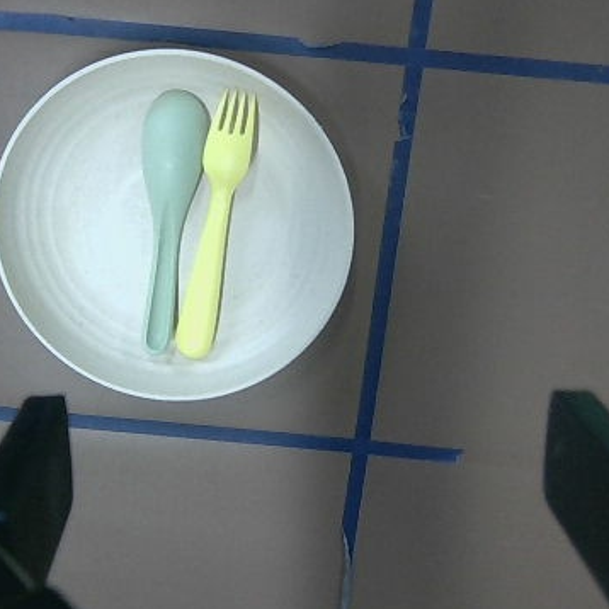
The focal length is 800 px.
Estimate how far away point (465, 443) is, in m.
0.492
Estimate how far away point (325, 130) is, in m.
0.447
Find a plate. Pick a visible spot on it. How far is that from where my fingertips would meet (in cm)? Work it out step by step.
Where the fingertips would meet: at (306, 414), depth ≈ 15.9 cm
Plate: at (70, 216), depth ≈ 45.7 cm
Forward = object depth - fingertip depth = 45.7 - 15.9 = 29.8 cm
Right of the fingertips ≈ -11.4 cm
Down from the fingertips ≈ -4.1 cm
Total distance = sqrt(forward^2 + right^2 + down^2) = sqrt(29.8^2 + (-11.4)^2 + (-4.1)^2) = 32.2 cm
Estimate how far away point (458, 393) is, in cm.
48.4
